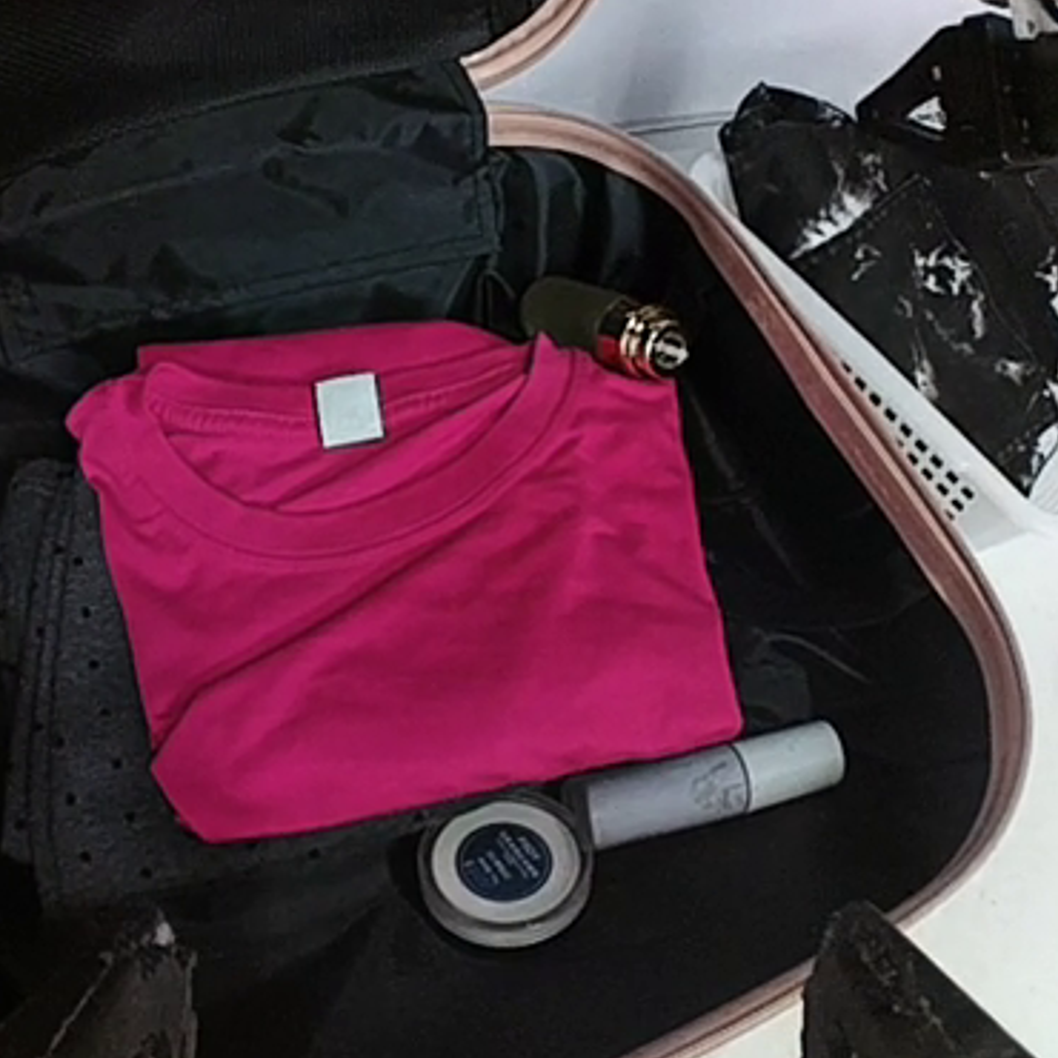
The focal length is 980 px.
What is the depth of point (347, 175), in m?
0.44
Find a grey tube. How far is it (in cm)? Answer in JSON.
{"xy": [713, 790], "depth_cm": 36.7}
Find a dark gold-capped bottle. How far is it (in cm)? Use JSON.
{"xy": [607, 327], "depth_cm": 43.7}
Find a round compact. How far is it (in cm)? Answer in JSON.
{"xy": [504, 867], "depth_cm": 33.4}
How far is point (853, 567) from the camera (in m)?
0.39
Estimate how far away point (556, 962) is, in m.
0.31
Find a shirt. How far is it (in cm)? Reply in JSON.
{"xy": [393, 579], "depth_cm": 36.6}
